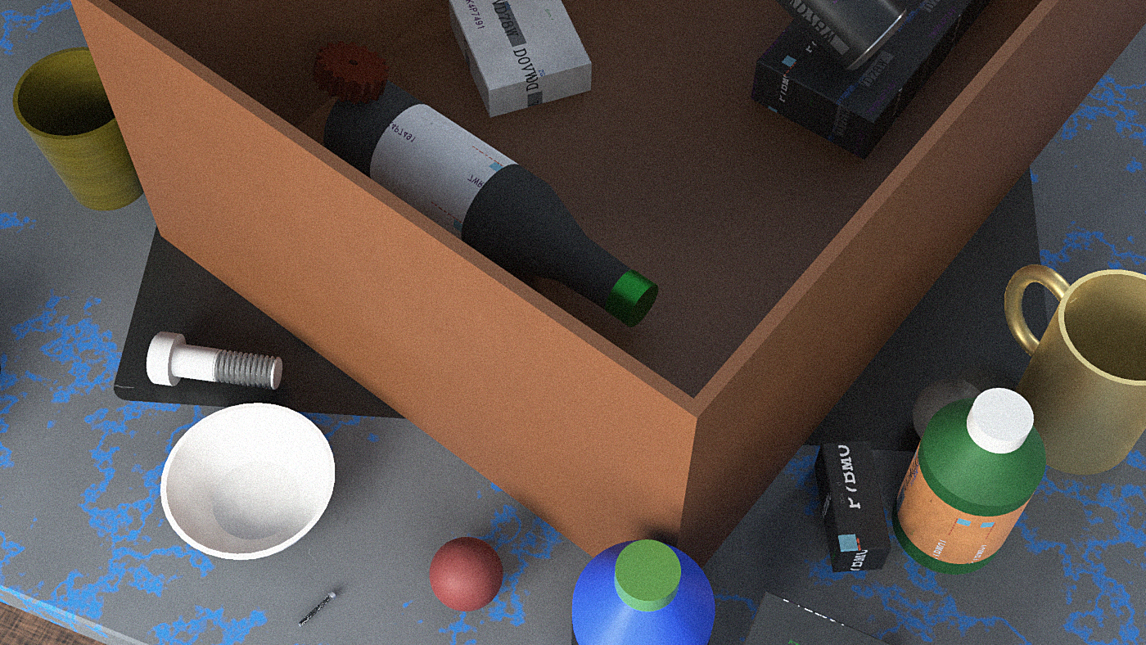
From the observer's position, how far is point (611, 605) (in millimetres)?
701

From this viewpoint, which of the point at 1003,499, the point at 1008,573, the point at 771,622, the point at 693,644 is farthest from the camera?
the point at 1008,573

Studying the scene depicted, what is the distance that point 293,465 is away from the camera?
0.865 m

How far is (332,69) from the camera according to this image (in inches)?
36.03

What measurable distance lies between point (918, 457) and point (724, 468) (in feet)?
0.389

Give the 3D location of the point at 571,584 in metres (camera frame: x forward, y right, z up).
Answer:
(0.834, -0.001, -0.145)

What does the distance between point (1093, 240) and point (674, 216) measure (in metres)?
0.267

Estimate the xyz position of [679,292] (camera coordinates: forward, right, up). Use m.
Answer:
(0.933, 0.065, 0.018)

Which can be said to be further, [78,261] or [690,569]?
[78,261]

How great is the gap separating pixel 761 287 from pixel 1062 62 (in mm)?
220

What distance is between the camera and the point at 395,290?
29.98 inches

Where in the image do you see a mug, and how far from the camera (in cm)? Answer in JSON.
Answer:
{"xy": [1071, 389], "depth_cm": 81.2}

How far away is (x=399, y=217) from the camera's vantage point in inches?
27.46

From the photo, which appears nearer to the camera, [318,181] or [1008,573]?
[318,181]

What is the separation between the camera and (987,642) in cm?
81.8

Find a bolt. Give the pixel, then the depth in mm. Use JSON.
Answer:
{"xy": [208, 364], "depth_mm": 879}

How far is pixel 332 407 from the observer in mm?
892

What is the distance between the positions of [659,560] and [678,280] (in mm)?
284

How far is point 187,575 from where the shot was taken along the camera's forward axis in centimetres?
83.5
